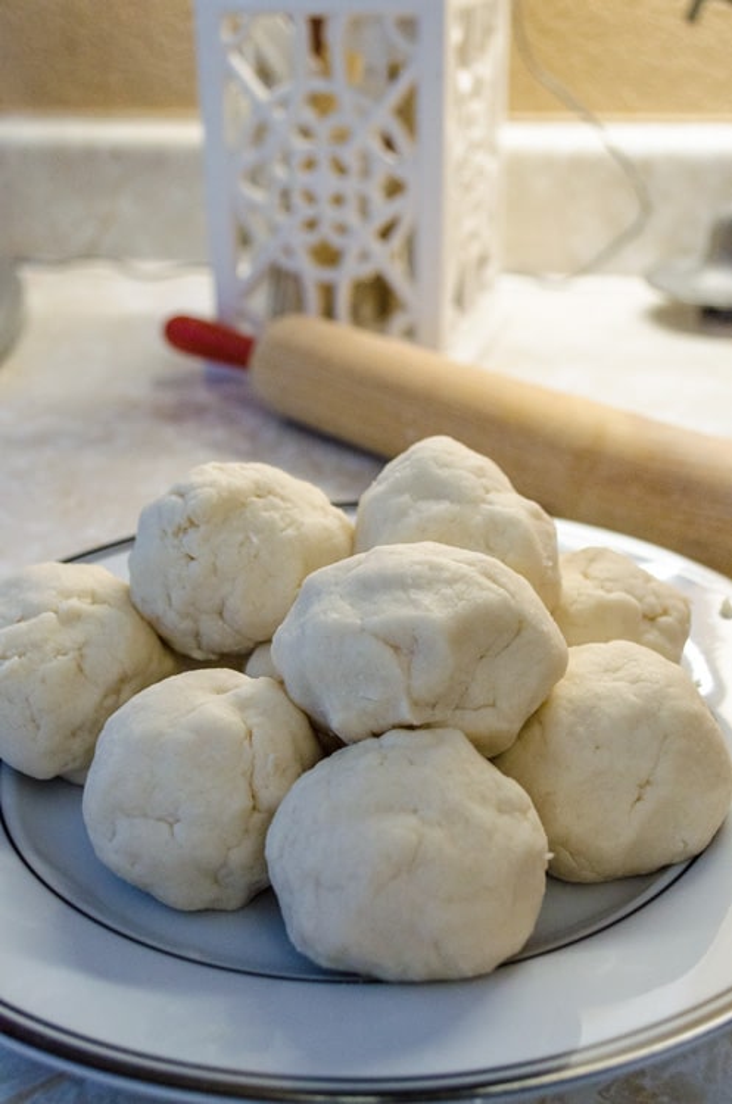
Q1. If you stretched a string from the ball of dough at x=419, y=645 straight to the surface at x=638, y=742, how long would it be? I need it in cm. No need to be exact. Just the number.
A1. 6

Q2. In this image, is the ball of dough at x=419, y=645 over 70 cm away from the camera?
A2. Nope.

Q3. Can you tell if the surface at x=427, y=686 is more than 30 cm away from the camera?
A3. Yep.

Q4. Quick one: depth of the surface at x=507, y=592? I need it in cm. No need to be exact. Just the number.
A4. 41

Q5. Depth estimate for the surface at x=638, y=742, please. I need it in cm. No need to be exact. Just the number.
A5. 42

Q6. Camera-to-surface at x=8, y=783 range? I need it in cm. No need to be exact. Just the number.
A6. 45

